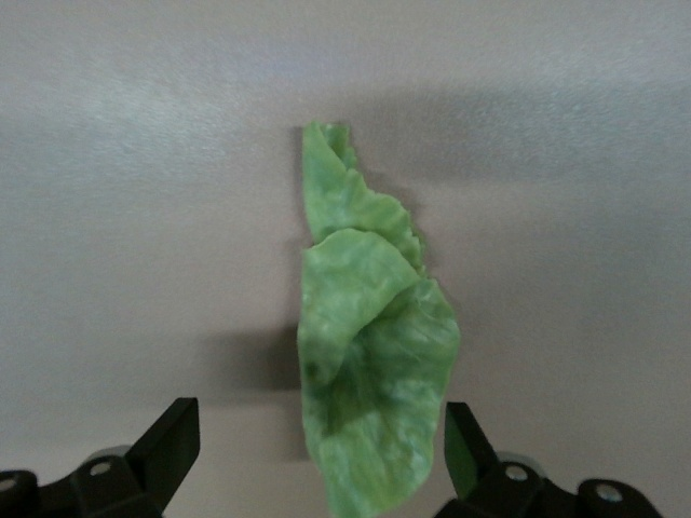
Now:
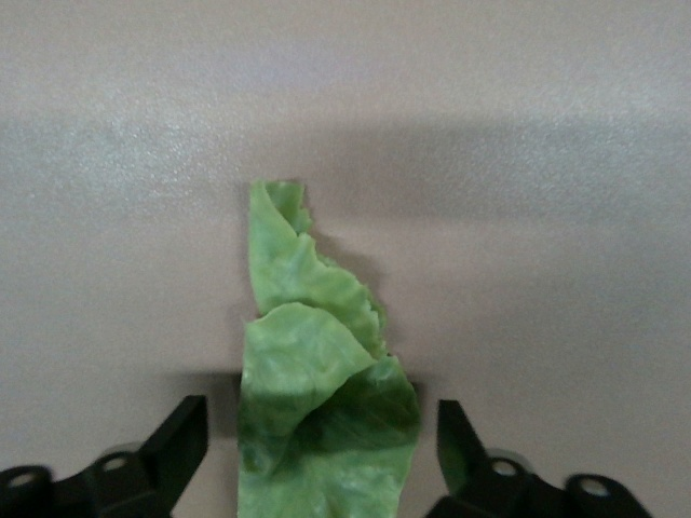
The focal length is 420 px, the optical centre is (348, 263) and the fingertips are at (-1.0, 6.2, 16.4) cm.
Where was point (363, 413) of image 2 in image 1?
[407, 330]
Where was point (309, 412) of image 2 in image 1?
[363, 325]
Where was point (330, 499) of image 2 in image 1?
[380, 407]
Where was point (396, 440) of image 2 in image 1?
[437, 354]
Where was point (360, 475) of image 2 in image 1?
[405, 387]
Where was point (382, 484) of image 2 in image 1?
[425, 395]
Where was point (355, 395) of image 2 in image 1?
[401, 313]
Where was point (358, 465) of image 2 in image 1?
[404, 379]
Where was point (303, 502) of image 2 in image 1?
[358, 408]
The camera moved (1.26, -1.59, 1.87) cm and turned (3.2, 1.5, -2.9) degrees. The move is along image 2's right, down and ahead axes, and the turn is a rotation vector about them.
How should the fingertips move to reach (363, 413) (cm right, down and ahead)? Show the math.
Match in image 1: (407, 330)
Lens distortion: small
Corrected for the turn = (407, 330) rotated by (-3.2, -1.5, 2.9) degrees = (392, 357)
Parallax in y = 357 - 413 = -56 px
Pixels from centre = 357 - 263 = 94 px
Depth = (focal length × move down - pixels from centre × move ahead) / parallax = (420 × (-1.59) - 94 × 1.87) / (-56) = (-667.8 - 175.78) / (-56) = -843.58 / (-56) = 15.1 cm
Right of the camera = (x - centre x) × depth / focal length = (363 - 348) × 15.1 / 420 = 0.5 cm
Down from the camera = (y - centre y) × depth / focal length = (413 - 263) × 15.1 / 420 = 5.4 cm
From the fingertips = (right, down, depth) - fingertips = (0.5, 5.4, 15.1) - (-1.0, 6.2, 16.4) = (1.5, -0.8, -1.3) cm
Between the fingers? yes
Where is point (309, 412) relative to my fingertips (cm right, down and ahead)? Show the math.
Match in image 1: (363, 325)
Lens distortion: small
Corrected for the turn = (363, 325) rotated by (-3.2, -1.5, 2.9) degrees = (348, 350)
Parallax in y = 350 - 412 = -62 px
Pixels from centre = 350 - 263 = 87 px
Depth = (focal length × move down - pixels from centre × move ahead) / parallax = (420 × (-1.59) - 87 × 1.87) / (-62) = (-667.8 - 162.69) / (-62) = -830.49 / (-62) = 13.4 cm
Right of the camera = (x - centre x) × depth / focal length = (309 - 348) × 13.4 / 420 = -1.2 cm
Down from the camera = (y - centre y) × depth / focal length = (412 - 263) × 13.4 / 420 = 4.8 cm
From the fingertips = (right, down, depth) - fingertips = (-1.2, 4.8, 13.4) - (-1.0, 6.2, 16.4) = (-0.2, -1.4, -3.0) cm
Between the fingers? maybe
